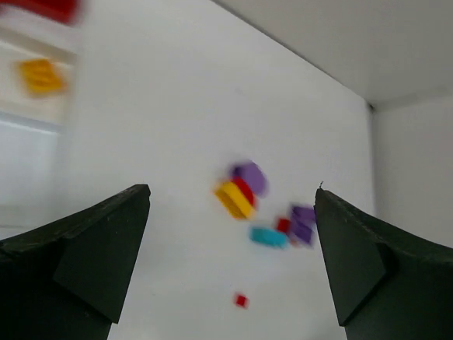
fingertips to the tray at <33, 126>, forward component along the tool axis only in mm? 133 mm.
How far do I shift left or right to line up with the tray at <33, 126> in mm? 203 mm to the left.
